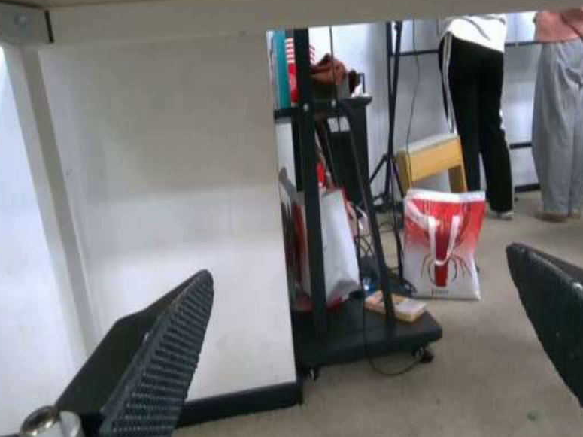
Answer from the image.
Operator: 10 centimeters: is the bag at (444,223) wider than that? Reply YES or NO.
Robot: YES.
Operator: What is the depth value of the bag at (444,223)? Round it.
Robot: The camera is 134 centimeters from the bag at (444,223).
